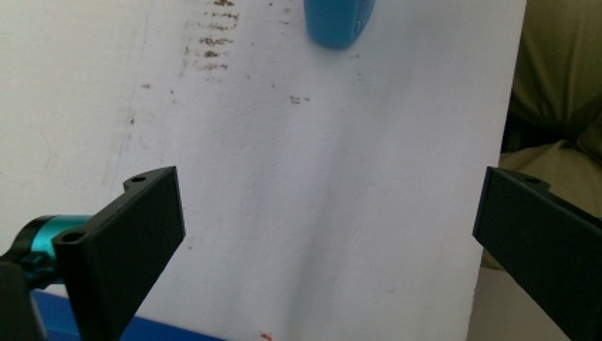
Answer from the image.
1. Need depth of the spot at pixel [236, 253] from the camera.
9.5in
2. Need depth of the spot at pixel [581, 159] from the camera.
14.3in
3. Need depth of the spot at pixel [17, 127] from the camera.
10.3in
